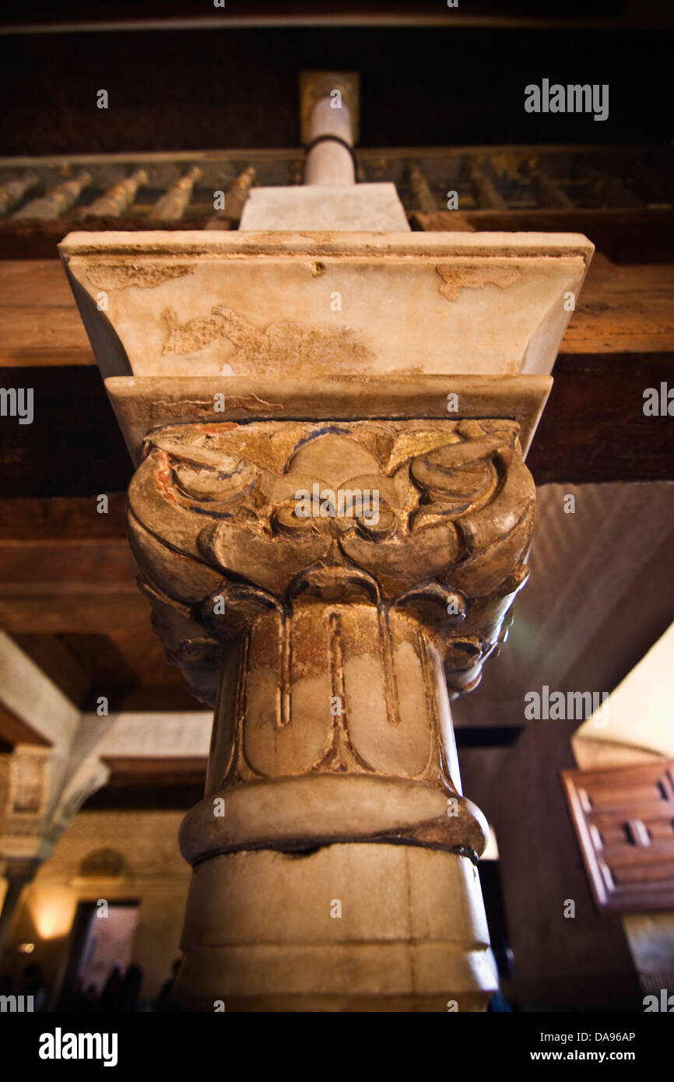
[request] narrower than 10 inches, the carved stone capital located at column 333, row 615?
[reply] No
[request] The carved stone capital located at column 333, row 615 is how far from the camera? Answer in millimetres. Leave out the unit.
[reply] 643
